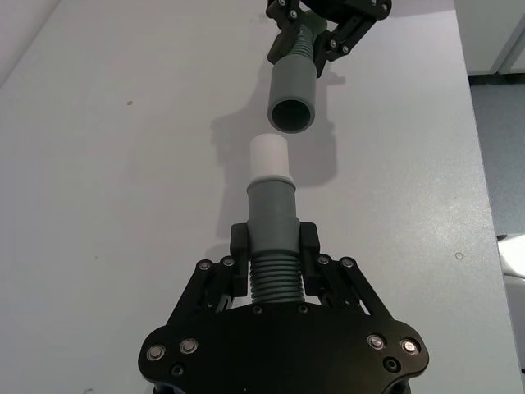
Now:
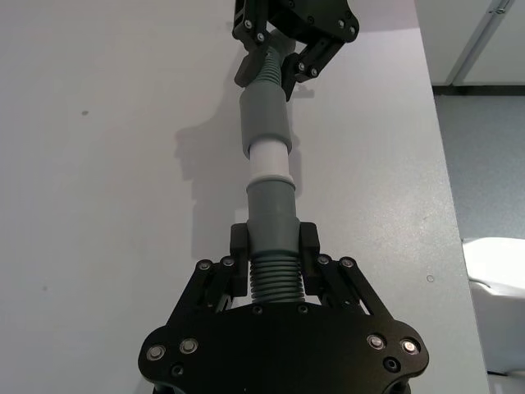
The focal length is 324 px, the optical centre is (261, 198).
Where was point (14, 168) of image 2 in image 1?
[70, 153]
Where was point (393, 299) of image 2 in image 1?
[419, 276]
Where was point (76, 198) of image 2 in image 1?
[123, 179]
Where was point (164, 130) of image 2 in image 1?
[201, 118]
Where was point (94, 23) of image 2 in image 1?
[138, 21]
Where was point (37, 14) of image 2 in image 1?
[88, 16]
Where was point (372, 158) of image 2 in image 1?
[402, 141]
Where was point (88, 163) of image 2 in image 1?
[133, 148]
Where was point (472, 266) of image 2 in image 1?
[516, 262]
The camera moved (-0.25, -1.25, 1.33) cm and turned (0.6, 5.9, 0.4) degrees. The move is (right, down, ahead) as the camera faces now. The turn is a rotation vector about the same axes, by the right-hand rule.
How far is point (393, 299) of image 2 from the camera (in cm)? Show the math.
Match in image 1: (419, 276)
Lens distortion: small
With the camera's turn undone = (419, 276) rotated by (-0.6, -5.9, -0.4) degrees = (380, 275)
Disparity in y = 275 - 299 = -24 px
Pixels from centre = 275 - 198 = 77 px
Depth = (focal length × move down - pixels from centre × move ahead) / disparity = (324 × (-1.25) - 77 × 1.33) / (-24) = (-405 - 102.41) / (-24) = -507.41 / (-24) = 21.1 cm
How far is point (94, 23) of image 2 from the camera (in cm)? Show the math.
Match in image 1: (138, 21)
Lens distortion: small
With the camera's turn undone = (138, 21) rotated by (-0.6, -5.9, -0.4) degrees = (98, 18)
Disparity in y = 18 - 23 = -5 px, too small to triangulate
Depth ≈ 36.8 cm
